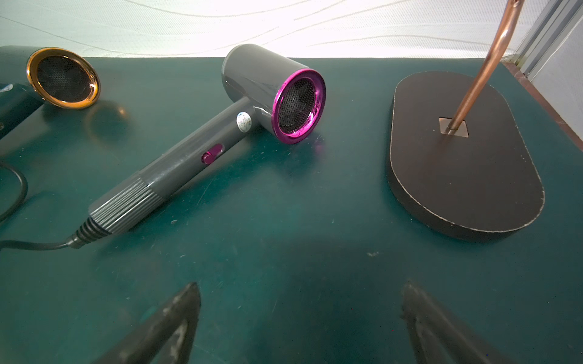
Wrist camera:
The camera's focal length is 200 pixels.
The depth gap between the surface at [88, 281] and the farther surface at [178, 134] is 10.1 cm.
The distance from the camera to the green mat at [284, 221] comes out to 19.0 cm.
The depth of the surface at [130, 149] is 25.9 cm.
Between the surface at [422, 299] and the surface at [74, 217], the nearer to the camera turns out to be the surface at [422, 299].
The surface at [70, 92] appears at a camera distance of 30.6 cm.
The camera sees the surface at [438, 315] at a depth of 7.3 cm.
